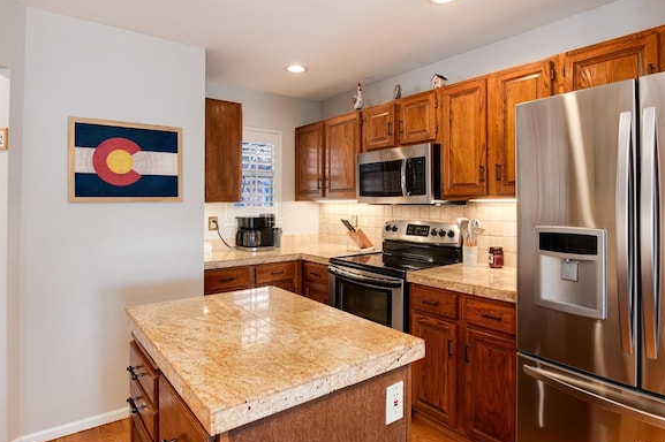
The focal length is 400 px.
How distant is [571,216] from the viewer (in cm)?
165

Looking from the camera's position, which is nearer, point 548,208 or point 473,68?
point 548,208

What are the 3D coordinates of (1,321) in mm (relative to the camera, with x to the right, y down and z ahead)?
(-1793, 546, 2204)

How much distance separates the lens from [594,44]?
84.1 inches

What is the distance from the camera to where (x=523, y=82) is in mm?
2240

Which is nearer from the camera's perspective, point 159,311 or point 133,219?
point 159,311

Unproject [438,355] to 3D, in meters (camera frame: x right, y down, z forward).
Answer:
(0.62, 0.79, 2.35)

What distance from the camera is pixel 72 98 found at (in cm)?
238

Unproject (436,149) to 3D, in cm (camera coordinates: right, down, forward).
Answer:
(71, -49, 272)

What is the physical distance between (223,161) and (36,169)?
48.7 inches

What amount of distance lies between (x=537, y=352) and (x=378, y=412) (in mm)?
1046

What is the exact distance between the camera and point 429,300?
2383 millimetres

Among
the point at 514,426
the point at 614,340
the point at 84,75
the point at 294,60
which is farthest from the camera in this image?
the point at 294,60

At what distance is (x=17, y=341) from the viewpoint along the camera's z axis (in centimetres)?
228

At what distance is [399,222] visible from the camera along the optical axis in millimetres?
3324

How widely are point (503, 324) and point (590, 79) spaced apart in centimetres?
131

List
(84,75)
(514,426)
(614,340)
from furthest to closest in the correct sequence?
(84,75) → (514,426) → (614,340)

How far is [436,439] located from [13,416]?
2.38 meters

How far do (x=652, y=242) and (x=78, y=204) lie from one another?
2.85 metres

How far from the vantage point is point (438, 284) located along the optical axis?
2.32 metres

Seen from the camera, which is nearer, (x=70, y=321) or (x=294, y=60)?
(x=70, y=321)

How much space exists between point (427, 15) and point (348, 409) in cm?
214

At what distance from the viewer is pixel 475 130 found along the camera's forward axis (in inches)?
97.7
